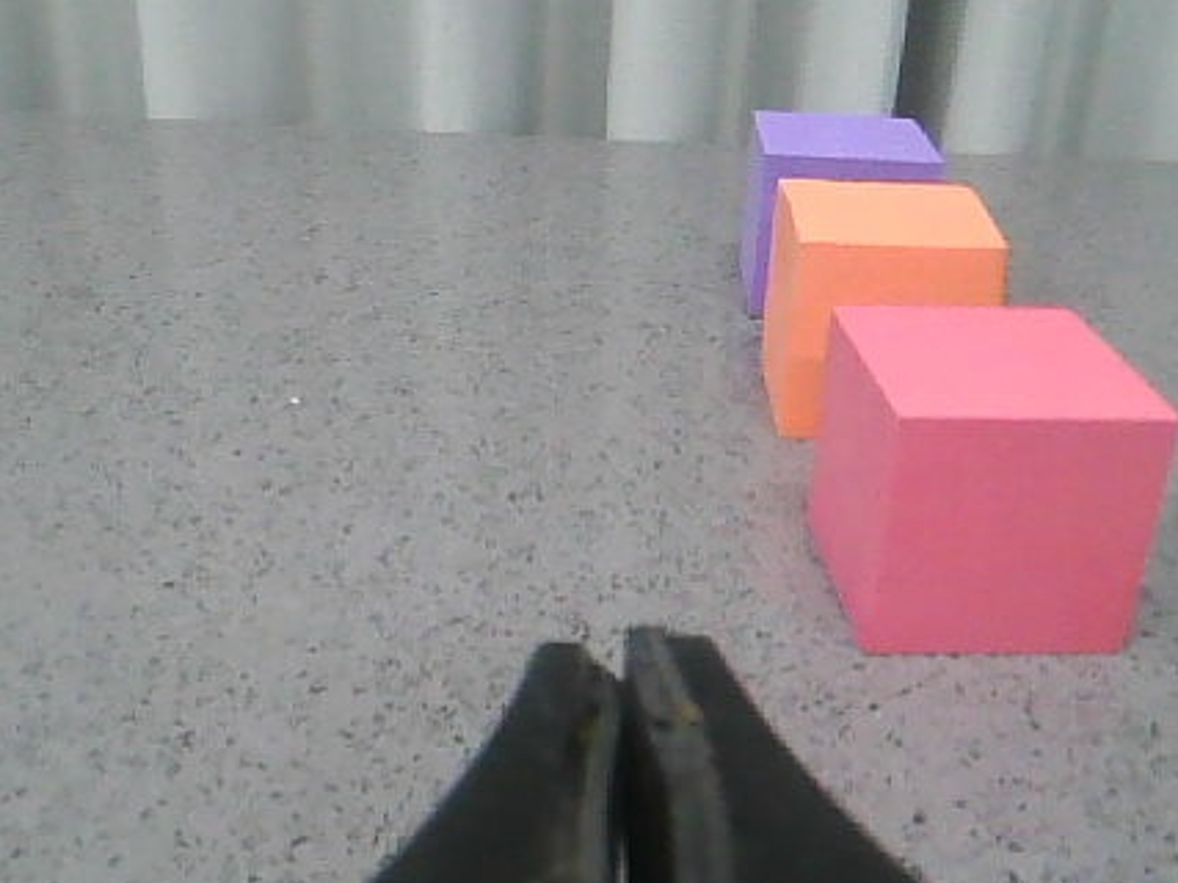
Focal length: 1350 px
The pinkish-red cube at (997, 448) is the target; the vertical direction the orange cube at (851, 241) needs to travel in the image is down.
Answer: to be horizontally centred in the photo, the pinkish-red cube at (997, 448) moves left.
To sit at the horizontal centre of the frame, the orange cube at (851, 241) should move left.
